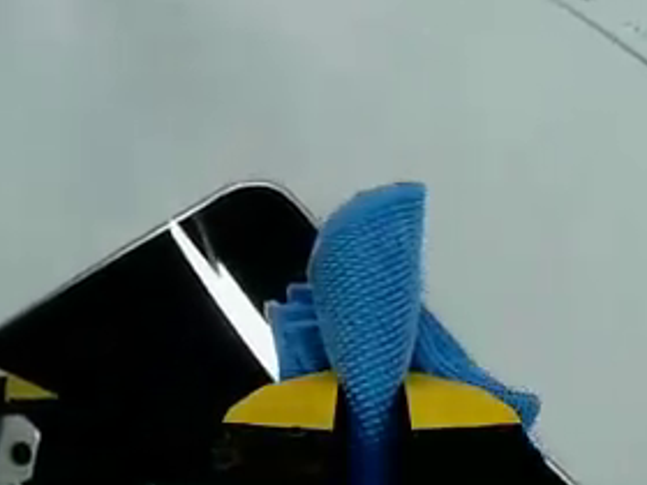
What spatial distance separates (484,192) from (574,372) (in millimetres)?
74

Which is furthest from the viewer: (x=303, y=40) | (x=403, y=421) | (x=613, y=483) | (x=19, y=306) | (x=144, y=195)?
(x=303, y=40)

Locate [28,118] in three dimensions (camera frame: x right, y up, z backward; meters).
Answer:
(-0.140, 0.052, -0.194)

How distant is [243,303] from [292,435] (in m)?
0.07

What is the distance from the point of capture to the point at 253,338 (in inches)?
5.63

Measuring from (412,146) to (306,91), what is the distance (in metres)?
0.05

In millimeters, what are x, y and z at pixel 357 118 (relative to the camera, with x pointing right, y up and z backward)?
(14, 50, -192)

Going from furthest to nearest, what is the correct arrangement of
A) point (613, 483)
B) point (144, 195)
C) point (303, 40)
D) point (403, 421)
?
1. point (303, 40)
2. point (144, 195)
3. point (613, 483)
4. point (403, 421)

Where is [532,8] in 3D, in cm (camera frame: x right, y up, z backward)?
(12.1, 13.1, -23.7)

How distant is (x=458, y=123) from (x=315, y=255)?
4.00 inches

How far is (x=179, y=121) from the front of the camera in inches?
7.55

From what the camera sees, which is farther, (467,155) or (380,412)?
(467,155)

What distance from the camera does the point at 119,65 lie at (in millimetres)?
210

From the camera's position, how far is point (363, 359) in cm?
10.6

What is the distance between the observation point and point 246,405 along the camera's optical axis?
9.5cm

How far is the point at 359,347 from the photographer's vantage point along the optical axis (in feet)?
0.35

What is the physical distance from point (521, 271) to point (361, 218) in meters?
0.07

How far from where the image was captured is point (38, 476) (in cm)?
11.8

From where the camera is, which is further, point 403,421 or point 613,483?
point 613,483

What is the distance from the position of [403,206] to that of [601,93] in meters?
0.15

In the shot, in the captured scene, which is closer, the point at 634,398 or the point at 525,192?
the point at 634,398

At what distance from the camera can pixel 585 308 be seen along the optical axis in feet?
0.49

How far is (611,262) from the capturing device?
159mm
